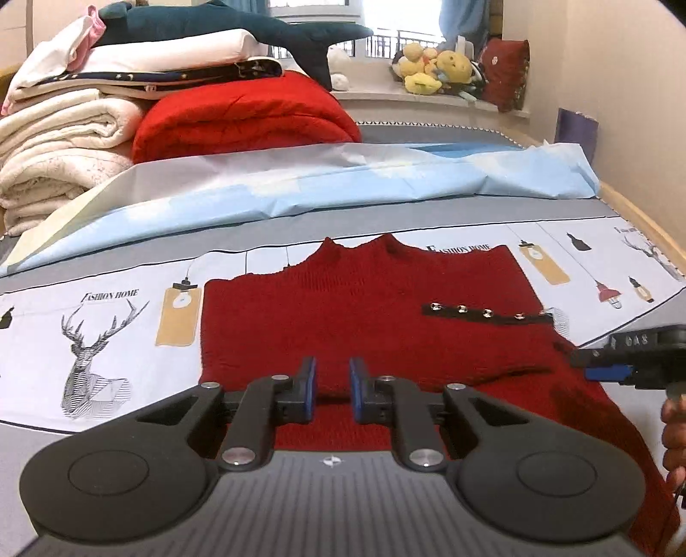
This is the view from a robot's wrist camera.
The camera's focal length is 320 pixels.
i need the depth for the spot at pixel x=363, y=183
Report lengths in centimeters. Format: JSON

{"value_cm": 71.3}

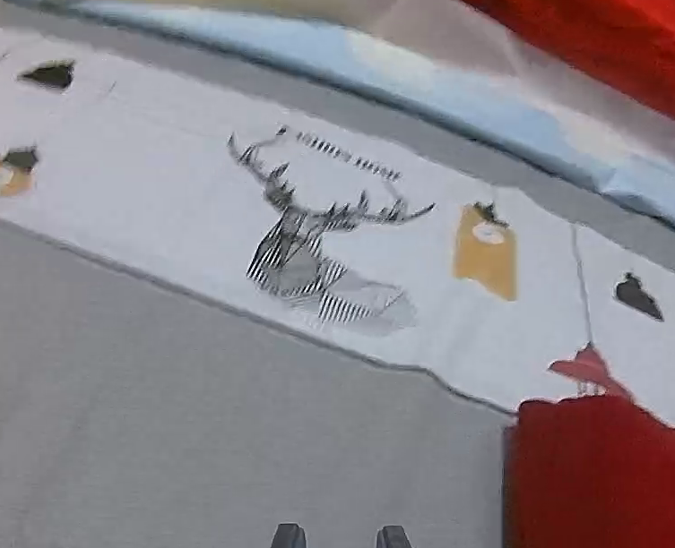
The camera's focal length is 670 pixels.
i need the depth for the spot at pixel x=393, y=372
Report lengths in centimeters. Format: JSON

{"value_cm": 44.0}

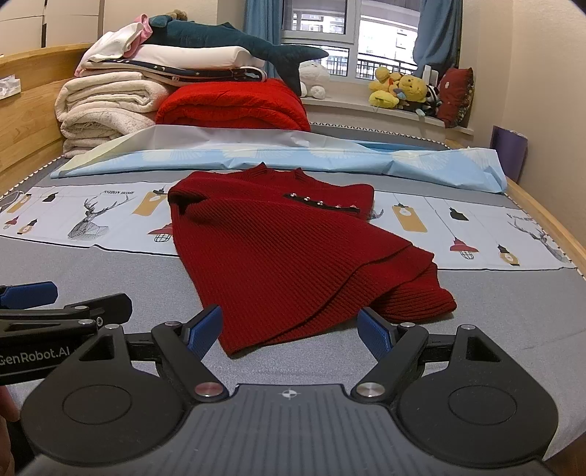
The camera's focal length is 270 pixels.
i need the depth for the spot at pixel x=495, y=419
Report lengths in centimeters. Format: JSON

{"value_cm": 3.8}

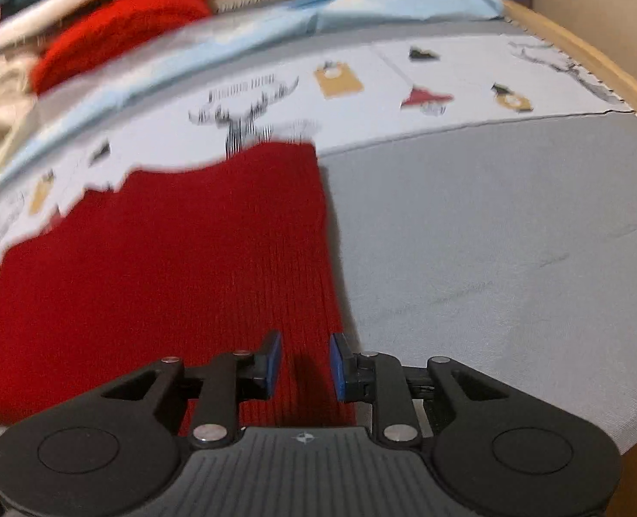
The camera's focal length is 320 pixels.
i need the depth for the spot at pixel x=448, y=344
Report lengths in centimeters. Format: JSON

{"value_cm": 21.3}

